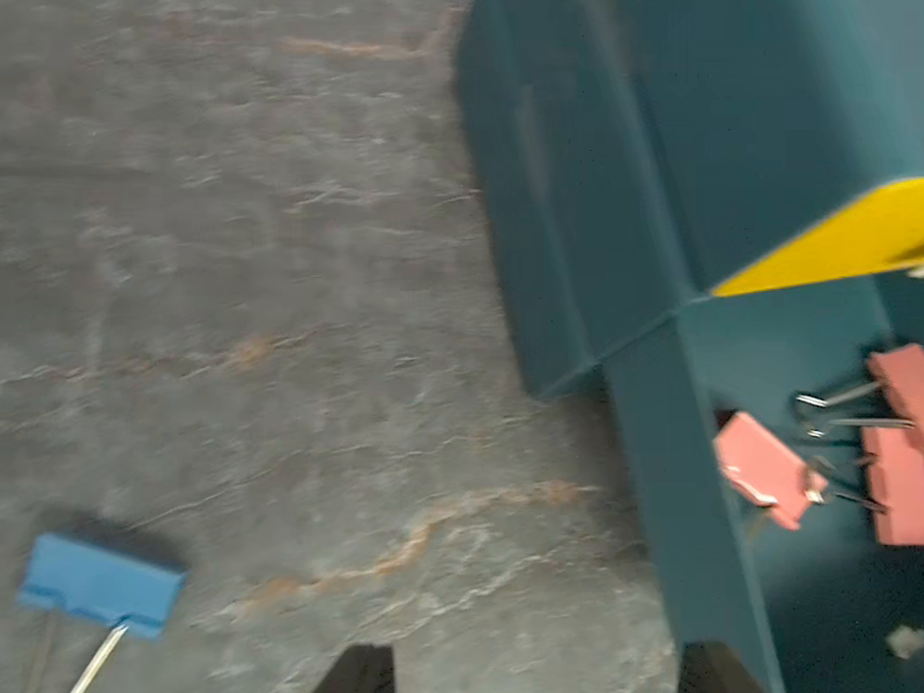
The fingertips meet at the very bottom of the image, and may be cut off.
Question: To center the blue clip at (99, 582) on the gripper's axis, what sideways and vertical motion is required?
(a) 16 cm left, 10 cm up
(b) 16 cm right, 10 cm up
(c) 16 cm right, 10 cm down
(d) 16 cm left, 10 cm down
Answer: d

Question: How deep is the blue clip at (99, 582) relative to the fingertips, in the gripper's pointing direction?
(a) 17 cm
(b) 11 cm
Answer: b

